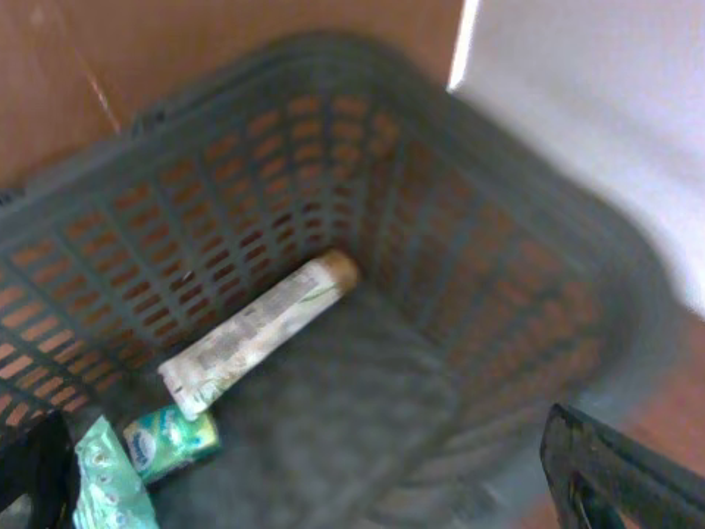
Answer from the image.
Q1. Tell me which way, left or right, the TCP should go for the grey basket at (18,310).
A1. Hmm, left.

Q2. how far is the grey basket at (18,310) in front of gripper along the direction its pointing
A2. About 8.5 inches along the axis.

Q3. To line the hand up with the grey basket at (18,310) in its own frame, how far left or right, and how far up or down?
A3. The gripper should go 8.2 inches to the left and 4.1 inches down.

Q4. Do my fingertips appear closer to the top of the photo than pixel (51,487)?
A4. Yes.

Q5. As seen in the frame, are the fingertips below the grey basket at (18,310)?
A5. Yes.

